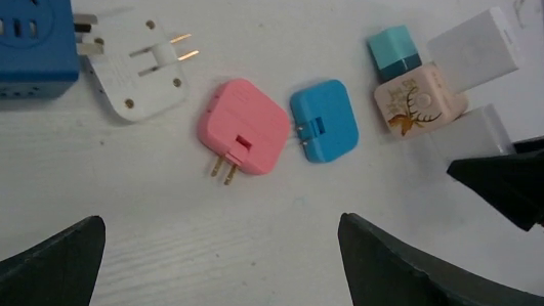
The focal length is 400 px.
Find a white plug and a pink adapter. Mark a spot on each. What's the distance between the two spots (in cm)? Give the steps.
White plug: at (136, 73), depth ~ 24.7 cm
Pink adapter: at (243, 126), depth ~ 28.9 cm
Difference in the image plane ~ 7.2 cm
Depth difference = 28.9 - 24.7 = 4.2 cm
Distance = sqrt(difference in the image plane**2 + depth difference**2) = sqrt(7.2**2 + 4.2**2) = 8.3 cm
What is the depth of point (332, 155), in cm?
33.8
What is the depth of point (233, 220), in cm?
29.9
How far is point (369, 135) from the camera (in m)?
0.389
